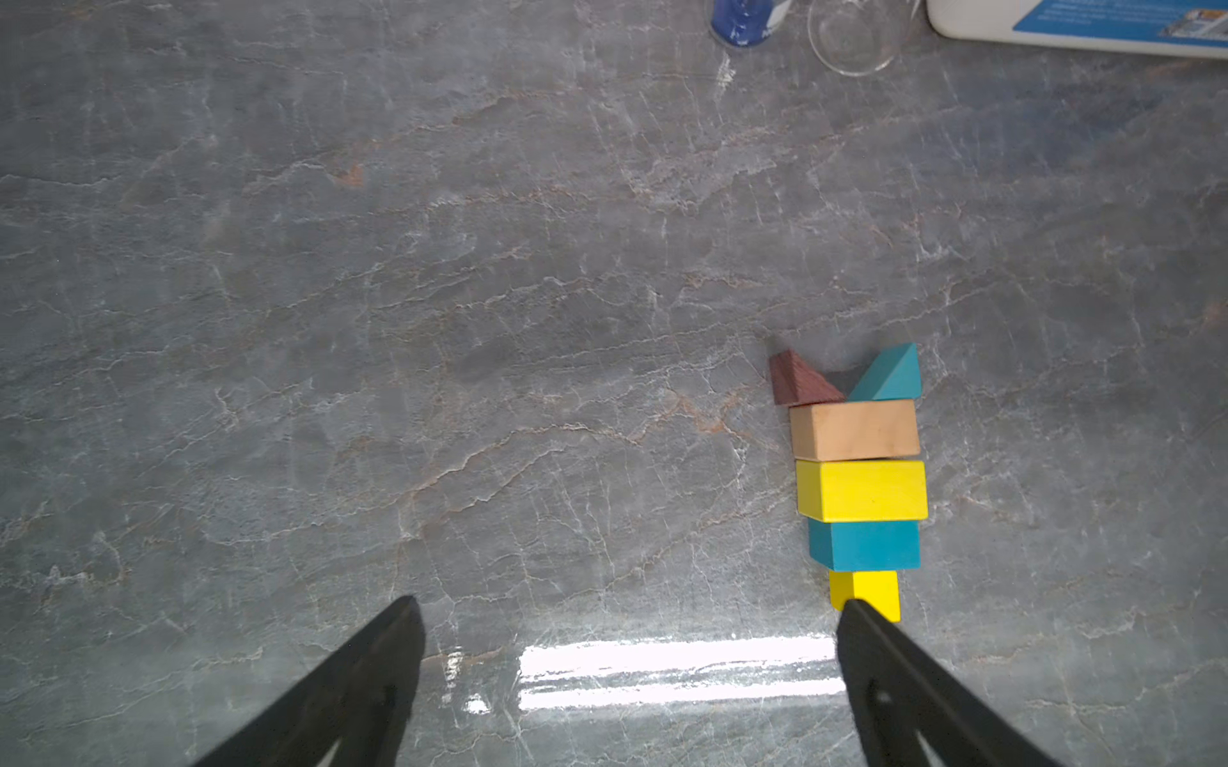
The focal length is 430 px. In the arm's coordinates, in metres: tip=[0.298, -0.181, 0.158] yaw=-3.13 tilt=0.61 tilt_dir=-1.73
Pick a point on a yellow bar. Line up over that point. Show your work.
Yellow bar: at (861, 490)
Going straight down, the gripper lands at: (593, 512)
Offset right in the image ≈ 0.140 m
Offset up in the image ≈ 0.013 m
Image right, in the arm's axes = (cos(yaw), sin(yaw)) = (cos(-3.13), sin(-3.13)) = (-1.000, -0.012)
Image up, in the arm's axes = (-sin(yaw), cos(yaw)) = (0.012, -1.000)
Move = offset right · image right + offset up · image up = 0.140 · (-1.000, -0.012) + 0.013 · (0.012, -1.000) = (-0.140, -0.015) m
New position = tip + move = (0.298, -0.181) + (-0.140, -0.015) = (0.158, -0.196) m
Length of the move = √((-0.140)² + (-0.015)²) = 0.141 m
Lined up to begin with (within 0.02 m)? 0.141 ≥ 0.02, so no
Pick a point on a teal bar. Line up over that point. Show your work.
Teal bar: at (865, 544)
Going straight down, the gripper lands at: (593, 512)
Offset right in the image ≈ 0.142 m
Offset up in the image ≈ -0.014 m
Image right, in the arm's axes = (cos(yaw), sin(yaw)) = (cos(-3.13), sin(-3.13)) = (-1.000, -0.012)
Image up, in the arm's axes = (-sin(yaw), cos(yaw)) = (0.012, -1.000)
Move = offset right · image right + offset up · image up = 0.142 · (-1.000, -0.012) + (-0.014) · (0.012, -1.000) = (-0.142, 0.012) m
New position = tip + move = (0.298, -0.181) + (-0.142, 0.012) = (0.156, -0.169) m
Length of the move = √((-0.142)² + 0.012²) = 0.143 m
Lined up to begin with (within 0.02 m)? 0.143 ≥ 0.02, so no
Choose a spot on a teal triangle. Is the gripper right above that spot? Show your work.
Teal triangle: at (890, 378)
Going straight down, the gripper lands at: (593, 512)
Offset right in the image ≈ 0.160 m
Offset up in the image ≈ 0.069 m
Image right, in the arm's axes = (cos(yaw), sin(yaw)) = (cos(-3.13), sin(-3.13)) = (-1.000, -0.012)
Image up, in the arm's axes = (-sin(yaw), cos(yaw)) = (0.012, -1.000)
Move = offset right · image right + offset up · image up = 0.160 · (-1.000, -0.012) + 0.069 · (0.012, -1.000) = (-0.159, -0.071) m
New position = tip + move = (0.298, -0.181) + (-0.159, -0.071) = (0.139, -0.252) m
Length of the move = √((-0.159)² + (-0.071)²) = 0.174 m
Lined up (within 0.02 m)? 0.174 ≥ 0.02, so no
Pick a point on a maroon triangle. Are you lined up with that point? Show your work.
Maroon triangle: at (794, 385)
Going straight down, the gripper lands at: (593, 512)
Offset right in the image ≈ 0.108 m
Offset up in the image ≈ 0.066 m
Image right, in the arm's axes = (cos(yaw), sin(yaw)) = (cos(-3.13), sin(-3.13)) = (-1.000, -0.012)
Image up, in the arm's axes = (-sin(yaw), cos(yaw)) = (0.012, -1.000)
Move = offset right · image right + offset up · image up = 0.108 · (-1.000, -0.012) + 0.066 · (0.012, -1.000) = (-0.107, -0.067) m
New position = tip + move = (0.298, -0.181) + (-0.107, -0.067) = (0.191, -0.248) m
Length of the move = √((-0.107)² + (-0.067)²) = 0.126 m
Lined up (within 0.02 m)? 0.126 ≥ 0.02, so no
